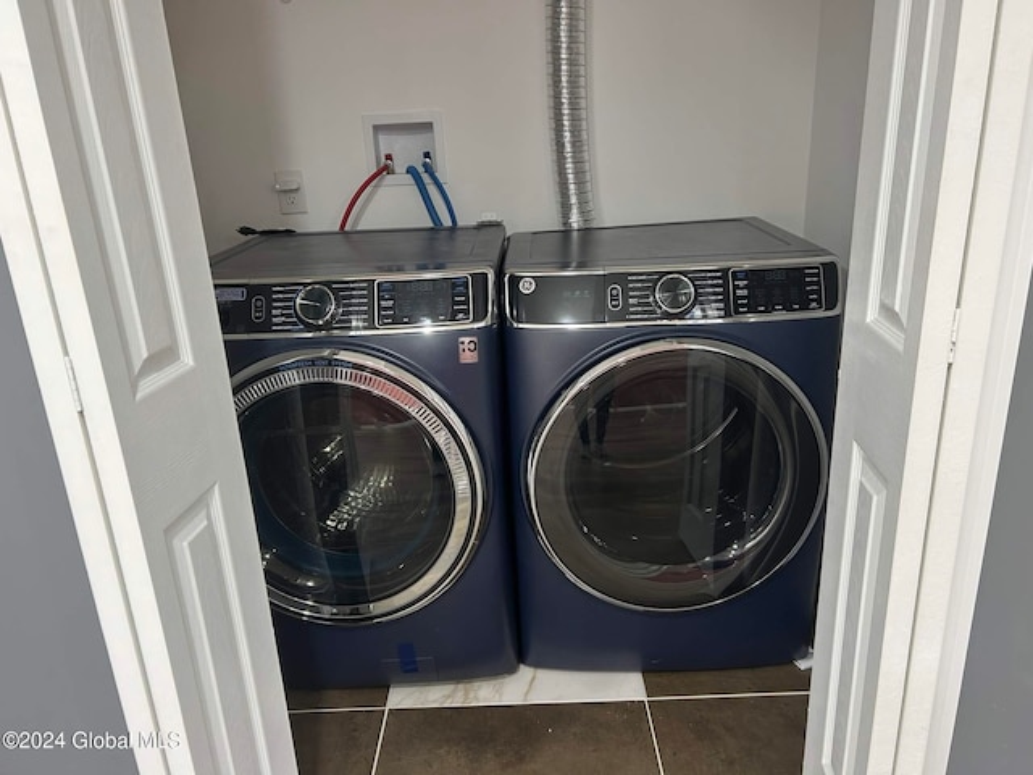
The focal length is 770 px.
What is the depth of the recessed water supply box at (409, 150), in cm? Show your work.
Endpoints: (365, 147), (444, 147)
Real size ≈ 20.5 cm
Size in pixels = 444 - 365 = 79 px
Distance = focal length × real size / size in pixels = 770 × 20.5 / 79 = 199.8 cm
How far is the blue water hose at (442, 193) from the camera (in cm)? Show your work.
Endpoints: (424, 157), (457, 224)
Real size ≈ 19.3 cm
Size in pixels = √((457 - 424)² + (224 - 157)²) = 75 px
Distance = focal length × real size / size in pixels = 770 × 19.3 / 75 = 198.1 cm
